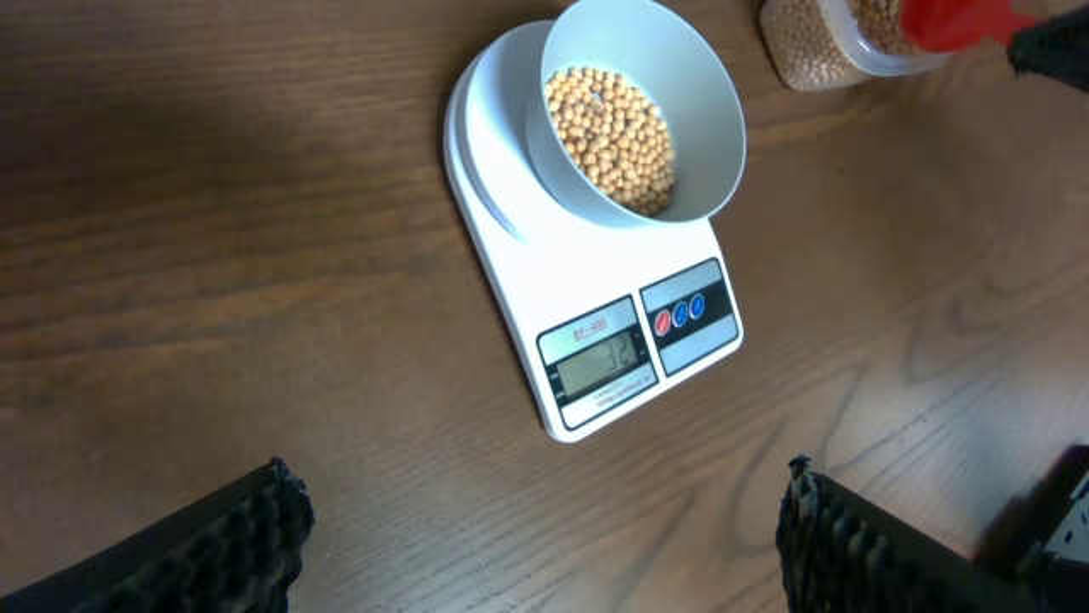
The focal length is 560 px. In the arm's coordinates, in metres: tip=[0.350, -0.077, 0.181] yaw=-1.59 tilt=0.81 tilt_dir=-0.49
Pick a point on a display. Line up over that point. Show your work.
Display: pixel (606, 358)
Spot straight below the gripper: (370, 464)
Error right in the picture ≈ 0.119 m
Error up in the picture ≈ 0.057 m
Picture right, in the arm's axes = (cos(yaw), sin(yaw)) = (cos(-1.59), sin(-1.59)) = (-0.019, -1.000)
Picture up, in the arm's axes = (-sin(yaw), cos(yaw)) = (1.000, -0.019)
Move = error right × picture right + error up × picture up = 0.119 × (-0.019, -1.000) + 0.057 × (1.000, -0.019) = (0.055, -0.120) m
New position = tip + move = (0.350, -0.077) + (0.055, -0.120) = (0.405, -0.197) m
Distance to move = √(0.055² + (-0.120)²) = 0.132 m
Lined up already (within 0.02 m)? 0.132 ≥ 0.02, so no
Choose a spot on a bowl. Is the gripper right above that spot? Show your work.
Bowl: pixel (625, 36)
Spot straight below the gripper: (370, 464)
Error right in the picture ≈ 0.100 m
Error up in the picture ≈ 0.221 m
Picture right, in the arm's axes = (cos(yaw), sin(yaw)) = (cos(-1.59), sin(-1.59)) = (-0.019, -1.000)
Picture up, in the arm's axes = (-sin(yaw), cos(yaw)) = (1.000, -0.019)
Move = error right × picture right + error up × picture up = 0.100 × (-0.019, -1.000) + 0.221 × (1.000, -0.019) = (0.219, -0.104) m
New position = tip + move = (0.350, -0.077) + (0.219, -0.104) = (0.569, -0.181) m
Distance to move = √(0.219² + (-0.104)²) = 0.242 m
Lined up (within 0.02 m)? 0.242 ≥ 0.02, so no
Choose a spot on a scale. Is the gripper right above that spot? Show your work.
Scale: pixel (618, 305)
Spot straight below the gripper: (370, 464)
Error right in the picture ≈ 0.125 m
Error up in the picture ≈ 0.087 m
Picture right, in the arm's axes = (cos(yaw), sin(yaw)) = (cos(-1.59), sin(-1.59)) = (-0.019, -1.000)
Picture up, in the arm's axes = (-sin(yaw), cos(yaw)) = (1.000, -0.019)
Move = error right × picture right + error up × picture up = 0.125 × (-0.019, -1.000) + 0.087 × (1.000, -0.019) = (0.085, -0.127) m
New position = tip + move = (0.350, -0.077) + (0.085, -0.127) = (0.435, -0.204) m
Distance to move = √(0.085² + (-0.127)²) = 0.153 m
Lined up (within 0.02 m)? 0.153 ≥ 0.02, so no
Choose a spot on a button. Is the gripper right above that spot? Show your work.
Button: pixel (698, 303)
Spot straight below the gripper: (370, 464)
Error right in the picture ≈ 0.185 m
Error up in the picture ≈ 0.097 m
Picture right, in the arm's axes = (cos(yaw), sin(yaw)) = (cos(-1.59), sin(-1.59)) = (-0.019, -1.000)
Picture up, in the arm's axes = (-sin(yaw), cos(yaw)) = (1.000, -0.019)
Move = error right × picture right + error up × picture up = 0.185 × (-0.019, -1.000) + 0.097 × (1.000, -0.019) = (0.093, -0.187) m
New position = tip + move = (0.350, -0.077) + (0.093, -0.187) = (0.443, -0.264) m
Distance to move = √(0.093² + (-0.187)²) = 0.209 m
Lined up (within 0.02 m)? 0.209 ≥ 0.02, so no
